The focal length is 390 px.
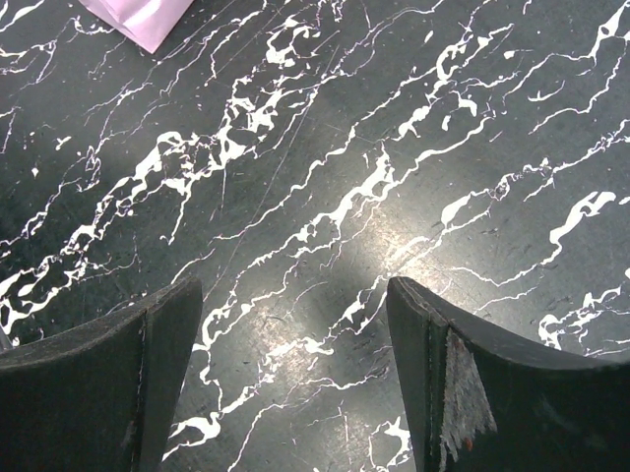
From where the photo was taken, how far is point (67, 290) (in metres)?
0.311

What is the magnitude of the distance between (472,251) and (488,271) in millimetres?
18

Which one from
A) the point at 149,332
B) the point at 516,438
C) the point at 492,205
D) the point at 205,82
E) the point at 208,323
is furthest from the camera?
the point at 205,82

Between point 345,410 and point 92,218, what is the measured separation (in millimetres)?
249

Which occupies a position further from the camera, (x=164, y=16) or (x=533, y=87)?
(x=164, y=16)

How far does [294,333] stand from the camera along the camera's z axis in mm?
281

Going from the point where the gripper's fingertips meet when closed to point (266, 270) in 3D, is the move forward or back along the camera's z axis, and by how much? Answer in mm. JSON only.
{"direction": "forward", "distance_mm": 140}

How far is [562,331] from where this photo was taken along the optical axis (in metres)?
0.256

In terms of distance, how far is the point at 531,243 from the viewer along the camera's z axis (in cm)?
26.4

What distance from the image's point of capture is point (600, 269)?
0.256 metres

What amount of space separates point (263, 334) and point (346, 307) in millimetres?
65

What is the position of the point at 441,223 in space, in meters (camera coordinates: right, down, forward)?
(0.089, -0.011, 0.274)

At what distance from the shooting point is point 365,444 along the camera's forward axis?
0.266 m

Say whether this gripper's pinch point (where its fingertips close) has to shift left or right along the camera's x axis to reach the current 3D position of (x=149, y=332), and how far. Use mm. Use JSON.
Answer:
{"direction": "left", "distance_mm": 34}

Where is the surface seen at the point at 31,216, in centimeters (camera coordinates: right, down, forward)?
(-23.9, -1.9, 32.2)

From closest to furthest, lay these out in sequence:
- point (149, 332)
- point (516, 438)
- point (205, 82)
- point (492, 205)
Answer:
point (516, 438), point (149, 332), point (492, 205), point (205, 82)

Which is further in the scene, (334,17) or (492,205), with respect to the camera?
(334,17)

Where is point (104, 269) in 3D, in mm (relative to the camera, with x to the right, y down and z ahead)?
(-169, 24, 308)

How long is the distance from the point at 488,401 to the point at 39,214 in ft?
1.205

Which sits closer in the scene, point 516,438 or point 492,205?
point 516,438

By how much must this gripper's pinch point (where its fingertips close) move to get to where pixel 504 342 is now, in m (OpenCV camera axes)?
(0.048, 0.005, -0.067)

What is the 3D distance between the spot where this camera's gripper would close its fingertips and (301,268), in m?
0.136

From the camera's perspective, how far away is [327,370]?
0.275m

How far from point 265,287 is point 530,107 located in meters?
0.231

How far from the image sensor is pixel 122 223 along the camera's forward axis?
0.310 m

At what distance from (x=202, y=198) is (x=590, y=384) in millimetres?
287

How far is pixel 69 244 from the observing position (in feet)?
1.032
